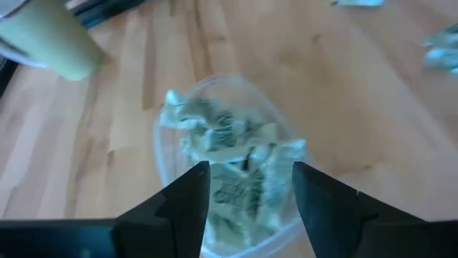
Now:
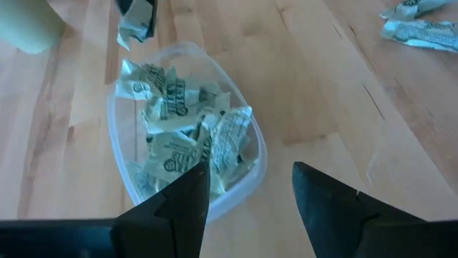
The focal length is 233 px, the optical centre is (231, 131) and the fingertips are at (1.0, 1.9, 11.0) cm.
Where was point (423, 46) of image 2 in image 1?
out of view
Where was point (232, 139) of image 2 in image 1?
[285, 173]
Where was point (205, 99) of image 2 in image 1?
[250, 129]
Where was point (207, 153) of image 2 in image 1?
[257, 185]
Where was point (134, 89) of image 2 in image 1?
[178, 118]
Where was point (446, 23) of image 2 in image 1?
out of view
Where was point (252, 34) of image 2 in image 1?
[288, 62]
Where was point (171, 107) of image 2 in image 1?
[220, 139]
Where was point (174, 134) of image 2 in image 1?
[223, 165]
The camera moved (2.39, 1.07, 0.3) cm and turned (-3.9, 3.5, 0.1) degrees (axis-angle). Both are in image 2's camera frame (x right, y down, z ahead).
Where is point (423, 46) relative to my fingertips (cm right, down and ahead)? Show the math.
Same point in image 1: out of view, so can't triangulate
Depth by eye ≈ 18.5 cm
Right of the camera ≈ 15.5 cm
Down from the camera ≈ -6.9 cm
From the fingertips = (right, down, depth) - fingertips = (15.5, -6.9, 18.5) - (1.0, 1.9, 11.0) = (14.5, -8.8, 7.5) cm
Between the fingers? no
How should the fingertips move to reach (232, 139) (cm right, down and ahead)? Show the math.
Same point in image 1: (285, 173)
Lens distortion: small
With the camera's turn undone = (285, 173) rotated by (3.9, -3.5, -0.1) degrees = (270, 156)
Shift in x = 270 - 232 = 38 px
Pixels from centre = 270 - 231 = 39 px
Depth = (focal length · move right - pixels from centre · move ahead) / shift = (233 · 2.39 - 39 · 0.3) / 38 = (556.87 - 11.7) / 38 = 545.17 / 38 = 14.3 cm
Right of the camera = (x - centre x) · depth / focal length = (232 - 231) · 14.3 / 233 = 0.1 cm
Down from the camera = (y - centre y) · depth / focal length = (139 - 131) · 14.3 / 233 = 0.5 cm
From the fingertips = (right, down, depth) - fingertips = (0.1, 0.5, 14.3) - (1.0, 1.9, 11.0) = (-0.9, -1.4, 3.3) cm
Between the fingers? no
